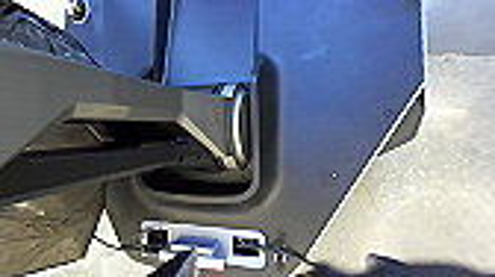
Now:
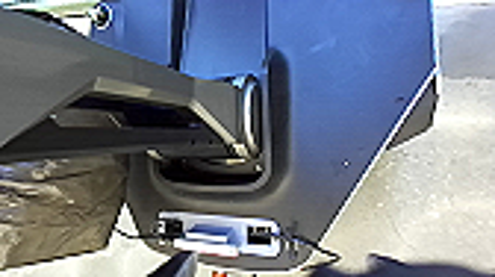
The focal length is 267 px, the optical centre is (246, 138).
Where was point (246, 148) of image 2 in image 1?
[234, 160]
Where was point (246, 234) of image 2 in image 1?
[231, 245]
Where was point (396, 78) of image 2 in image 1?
[385, 90]
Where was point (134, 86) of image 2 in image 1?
[117, 108]
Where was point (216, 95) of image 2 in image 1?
[204, 108]
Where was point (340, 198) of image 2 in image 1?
[328, 210]
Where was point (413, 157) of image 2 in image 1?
[396, 162]
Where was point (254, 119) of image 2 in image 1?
[243, 130]
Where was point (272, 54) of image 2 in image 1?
[262, 61]
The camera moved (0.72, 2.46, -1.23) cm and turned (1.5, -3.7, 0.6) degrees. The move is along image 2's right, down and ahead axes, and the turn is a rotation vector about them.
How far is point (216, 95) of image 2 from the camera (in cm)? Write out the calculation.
Match in image 1: (204, 108)
Lens distortion: small
Without the rotation = (204, 108) rotated by (-1.5, 3.7, -0.6) degrees = (221, 116)
Parallax in y = 116 - 95 = 21 px
Pixels from centre = 116 - 138 = -22 px
Depth = (focal length * move down - pixels from centre * move ahead) / parallax = (267 * 2.46 - (-22) * (-1.23)) / 21 = (656.82 - 27.06) / 21 = 629.76 / 21 = 30.0 cm
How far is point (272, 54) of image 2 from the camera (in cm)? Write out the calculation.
Match in image 1: (262, 61)
Lens distortion: small
Without the rotation = (262, 61) rotated by (-1.5, 3.7, -0.6) degrees = (278, 68)
Parallax in y = 68 - 54 = 14 px
Pixels from centre = 68 - 138 = -70 px
Depth = (focal length * move down - pixels from centre * move ahead) / parallax = (267 * 2.46 - (-70) * (-1.23)) / 14 = (656.82 - 86.1) / 14 = 570.72 / 14 = 40.8 cm
